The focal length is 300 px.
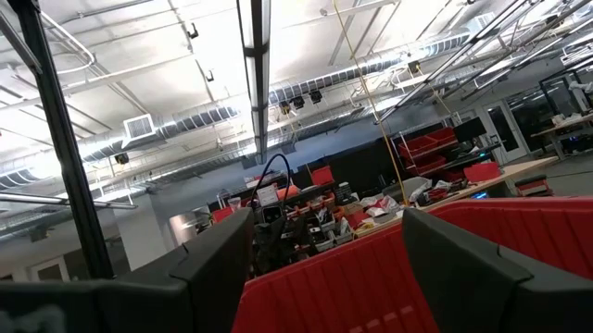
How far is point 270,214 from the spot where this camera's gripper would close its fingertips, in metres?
0.54

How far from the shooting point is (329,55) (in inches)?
159.90

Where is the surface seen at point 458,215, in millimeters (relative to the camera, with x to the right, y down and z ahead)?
(284, 83, 525)

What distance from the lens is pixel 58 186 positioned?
424.3 cm

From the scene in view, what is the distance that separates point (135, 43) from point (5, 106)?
1.44 m

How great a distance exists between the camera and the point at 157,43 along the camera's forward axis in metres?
2.88

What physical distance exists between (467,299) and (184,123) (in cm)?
419.8

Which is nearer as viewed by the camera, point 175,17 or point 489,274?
point 489,274

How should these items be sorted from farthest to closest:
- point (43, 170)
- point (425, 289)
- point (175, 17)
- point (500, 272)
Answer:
1. point (43, 170)
2. point (175, 17)
3. point (425, 289)
4. point (500, 272)

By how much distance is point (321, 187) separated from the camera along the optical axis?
232.0 cm

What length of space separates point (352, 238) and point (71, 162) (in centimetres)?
192.0

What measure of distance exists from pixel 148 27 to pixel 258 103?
46.85 inches

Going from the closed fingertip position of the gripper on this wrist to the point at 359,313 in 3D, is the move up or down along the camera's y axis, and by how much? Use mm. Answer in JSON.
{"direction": "down", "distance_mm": 210}

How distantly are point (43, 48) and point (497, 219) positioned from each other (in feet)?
3.35

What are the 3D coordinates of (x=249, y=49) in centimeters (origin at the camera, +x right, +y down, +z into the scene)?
(-34.6, -85.5, 213.4)

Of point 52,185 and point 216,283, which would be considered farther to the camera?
point 52,185

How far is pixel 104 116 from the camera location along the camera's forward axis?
145.86 inches

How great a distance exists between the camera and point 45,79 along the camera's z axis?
69.7 cm

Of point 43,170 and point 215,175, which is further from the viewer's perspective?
point 215,175

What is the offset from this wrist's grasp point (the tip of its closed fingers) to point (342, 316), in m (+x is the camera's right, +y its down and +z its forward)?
(0.060, 0.215, 0.358)

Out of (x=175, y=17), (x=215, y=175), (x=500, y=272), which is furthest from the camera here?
(x=215, y=175)

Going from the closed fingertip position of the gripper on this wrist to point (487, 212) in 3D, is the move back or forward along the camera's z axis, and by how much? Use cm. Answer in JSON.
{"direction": "forward", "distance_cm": 35.2}

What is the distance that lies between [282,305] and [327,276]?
0.283 ft

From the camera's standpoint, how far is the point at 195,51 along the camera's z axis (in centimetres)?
305.8

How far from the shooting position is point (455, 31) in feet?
14.12

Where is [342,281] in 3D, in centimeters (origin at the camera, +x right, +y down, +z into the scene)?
(7.1, 18.1, 47.5)

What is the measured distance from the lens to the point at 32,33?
708 mm
